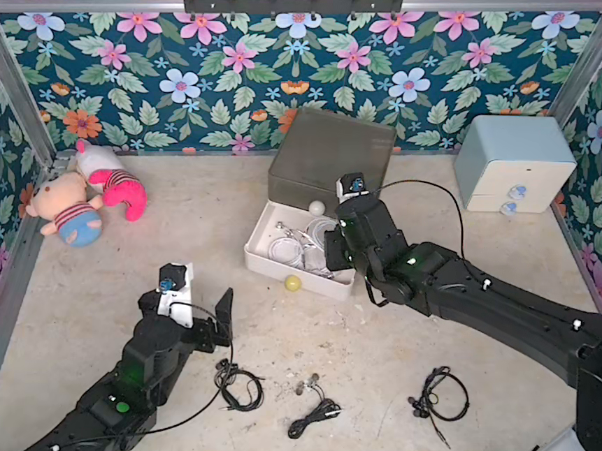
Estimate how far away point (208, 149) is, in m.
1.25
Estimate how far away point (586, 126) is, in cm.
108.5
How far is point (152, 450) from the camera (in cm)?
82.0
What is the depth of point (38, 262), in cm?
104.6
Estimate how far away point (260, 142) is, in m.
1.25
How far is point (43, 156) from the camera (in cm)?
124.3
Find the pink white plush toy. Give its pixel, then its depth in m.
(104, 170), 1.062 m
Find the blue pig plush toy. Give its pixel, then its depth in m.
(61, 197), 1.052 m
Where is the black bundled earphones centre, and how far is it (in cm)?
(326, 407), 84.9 cm
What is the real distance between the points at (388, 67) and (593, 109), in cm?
43.2
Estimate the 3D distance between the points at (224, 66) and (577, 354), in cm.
83.8
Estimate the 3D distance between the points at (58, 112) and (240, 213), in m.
0.48
